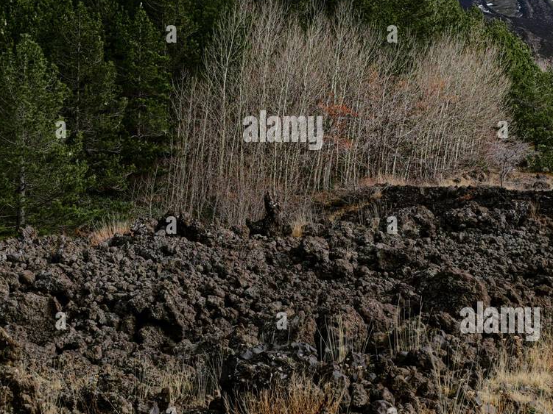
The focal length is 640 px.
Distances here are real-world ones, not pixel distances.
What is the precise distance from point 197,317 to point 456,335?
10.7 feet

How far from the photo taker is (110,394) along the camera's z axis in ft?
17.8

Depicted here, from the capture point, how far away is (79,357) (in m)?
6.94

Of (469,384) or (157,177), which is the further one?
(157,177)

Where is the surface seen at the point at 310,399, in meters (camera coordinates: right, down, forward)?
(0.27, 1.54, 5.22)

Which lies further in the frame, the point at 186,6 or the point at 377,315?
the point at 186,6

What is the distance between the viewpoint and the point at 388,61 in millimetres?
35378

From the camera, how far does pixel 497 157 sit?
3866 cm

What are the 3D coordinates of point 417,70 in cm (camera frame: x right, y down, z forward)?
(802, -773, 3574)

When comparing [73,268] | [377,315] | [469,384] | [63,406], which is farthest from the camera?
[73,268]

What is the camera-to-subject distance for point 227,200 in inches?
1080

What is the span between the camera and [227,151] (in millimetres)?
30805

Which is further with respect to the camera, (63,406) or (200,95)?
(200,95)

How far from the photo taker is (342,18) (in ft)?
111

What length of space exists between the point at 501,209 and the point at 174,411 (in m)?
12.4

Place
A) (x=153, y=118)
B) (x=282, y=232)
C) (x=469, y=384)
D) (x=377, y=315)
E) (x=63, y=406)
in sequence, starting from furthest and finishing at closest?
1. (x=153, y=118)
2. (x=282, y=232)
3. (x=377, y=315)
4. (x=469, y=384)
5. (x=63, y=406)

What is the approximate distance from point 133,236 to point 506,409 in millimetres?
8868

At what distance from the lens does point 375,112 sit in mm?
33690

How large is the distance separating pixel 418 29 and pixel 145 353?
35.2 metres

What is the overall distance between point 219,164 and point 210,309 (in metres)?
21.9

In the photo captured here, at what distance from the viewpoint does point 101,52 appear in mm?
26034

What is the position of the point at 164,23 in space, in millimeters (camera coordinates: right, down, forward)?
(-5368, -8793, 30176)

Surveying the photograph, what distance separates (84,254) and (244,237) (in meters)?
3.43
